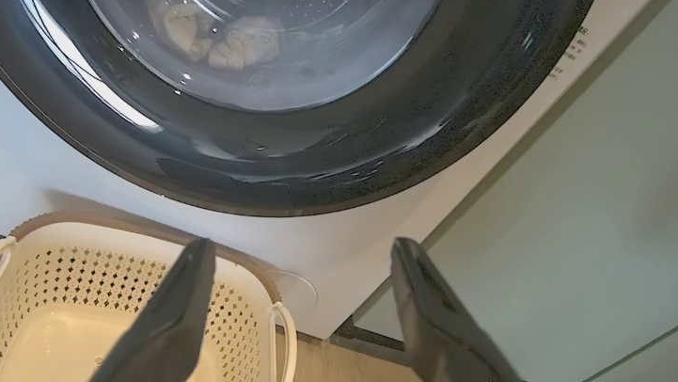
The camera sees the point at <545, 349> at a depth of 703 mm.
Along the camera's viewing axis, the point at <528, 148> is 455 mm out.
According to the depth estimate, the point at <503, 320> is 651 mm from the camera.
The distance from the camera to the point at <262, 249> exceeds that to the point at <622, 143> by 102 mm.
